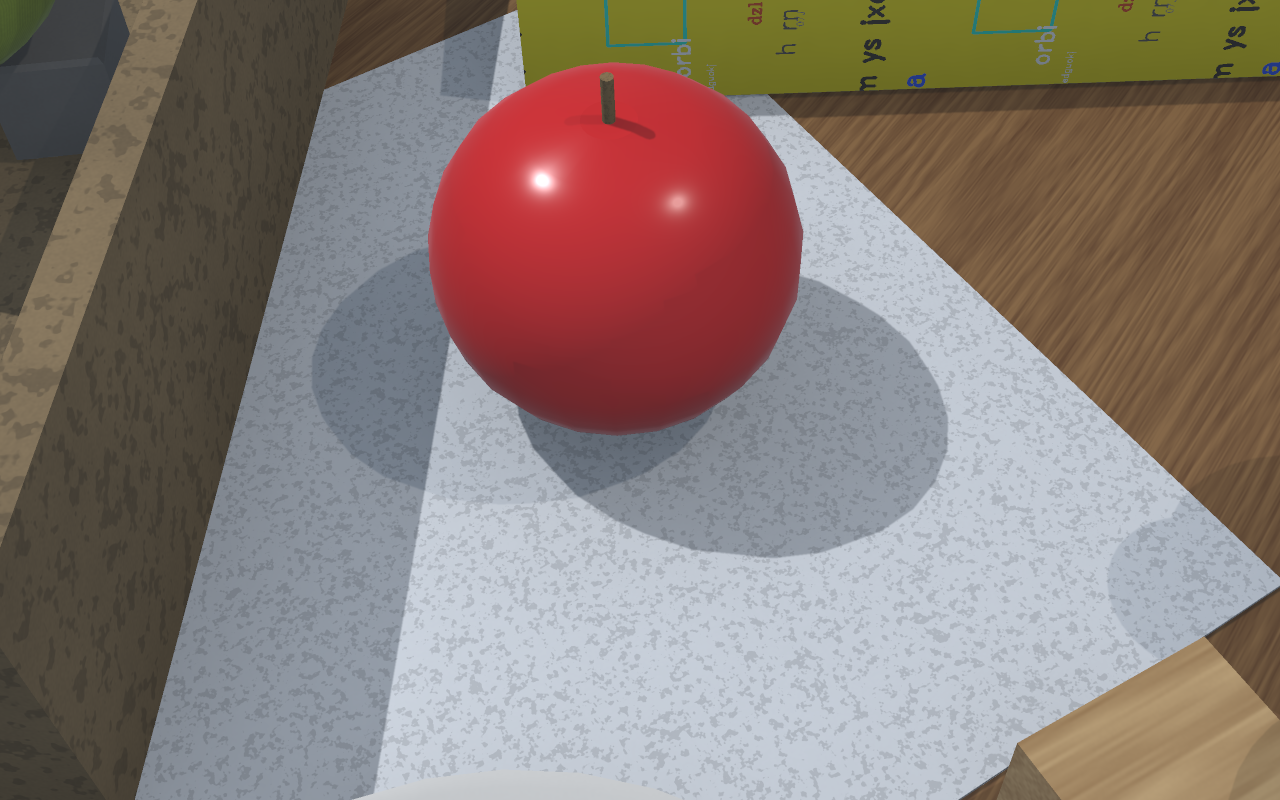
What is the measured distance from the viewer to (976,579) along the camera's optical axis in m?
0.307

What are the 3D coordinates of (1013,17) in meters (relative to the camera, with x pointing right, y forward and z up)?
(0.090, 0.378, 0.092)

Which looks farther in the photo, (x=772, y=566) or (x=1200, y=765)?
(x=772, y=566)

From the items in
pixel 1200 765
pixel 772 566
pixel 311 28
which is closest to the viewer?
pixel 1200 765

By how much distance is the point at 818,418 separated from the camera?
1.091 ft

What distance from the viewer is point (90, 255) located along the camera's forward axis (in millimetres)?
263

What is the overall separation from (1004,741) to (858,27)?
17.9 centimetres

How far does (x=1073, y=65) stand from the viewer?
1.281ft

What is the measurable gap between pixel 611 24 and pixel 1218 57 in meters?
0.150

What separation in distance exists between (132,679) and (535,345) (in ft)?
0.306

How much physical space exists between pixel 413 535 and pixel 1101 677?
136 millimetres

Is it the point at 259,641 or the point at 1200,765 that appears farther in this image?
the point at 259,641

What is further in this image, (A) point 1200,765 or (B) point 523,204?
(B) point 523,204

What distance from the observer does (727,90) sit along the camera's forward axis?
394 millimetres

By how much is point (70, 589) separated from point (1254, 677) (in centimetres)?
21.1

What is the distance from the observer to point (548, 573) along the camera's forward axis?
1.018 ft

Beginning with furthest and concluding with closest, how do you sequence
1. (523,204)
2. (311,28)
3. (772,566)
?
(311,28), (772,566), (523,204)

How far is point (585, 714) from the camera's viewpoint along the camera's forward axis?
11.47 inches

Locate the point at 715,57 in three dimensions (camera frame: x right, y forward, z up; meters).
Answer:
(0.018, 0.386, 0.084)

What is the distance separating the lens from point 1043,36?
0.383 metres

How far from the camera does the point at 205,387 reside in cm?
31.6

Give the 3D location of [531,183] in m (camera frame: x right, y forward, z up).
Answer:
(-0.020, 0.285, 0.039)

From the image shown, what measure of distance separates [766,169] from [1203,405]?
111 mm
